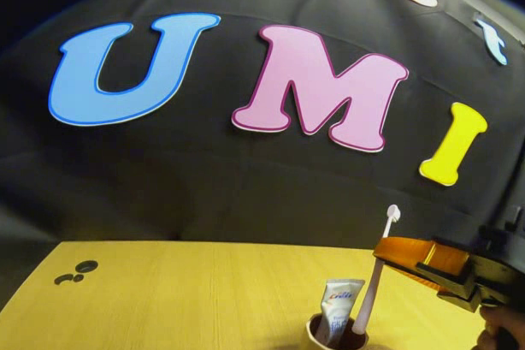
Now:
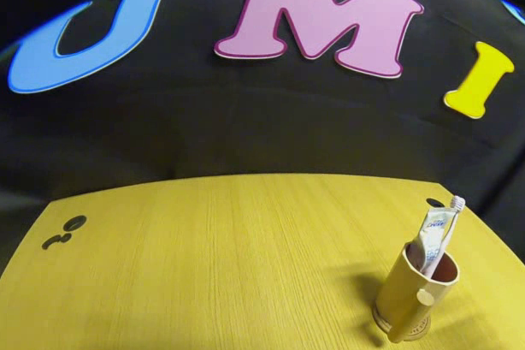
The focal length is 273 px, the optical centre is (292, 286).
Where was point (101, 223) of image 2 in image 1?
[112, 270]
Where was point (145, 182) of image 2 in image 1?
[154, 239]
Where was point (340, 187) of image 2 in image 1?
[327, 258]
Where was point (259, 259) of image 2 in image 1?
[257, 316]
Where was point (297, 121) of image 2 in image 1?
[293, 197]
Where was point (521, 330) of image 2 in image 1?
out of view
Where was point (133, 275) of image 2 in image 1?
[143, 319]
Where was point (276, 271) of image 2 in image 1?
[272, 327]
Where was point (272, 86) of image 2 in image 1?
[275, 162]
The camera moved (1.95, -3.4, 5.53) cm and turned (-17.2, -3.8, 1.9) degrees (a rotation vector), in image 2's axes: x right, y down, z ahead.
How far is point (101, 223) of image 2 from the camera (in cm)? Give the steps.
Match in image 1: (112, 270)
Lens distortion: too large to triangulate
Depth by eye ≈ 42.0 cm
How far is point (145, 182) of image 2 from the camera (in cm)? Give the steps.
Match in image 1: (154, 239)
Lens distortion: too large to triangulate
Depth by eye ≈ 51.3 cm
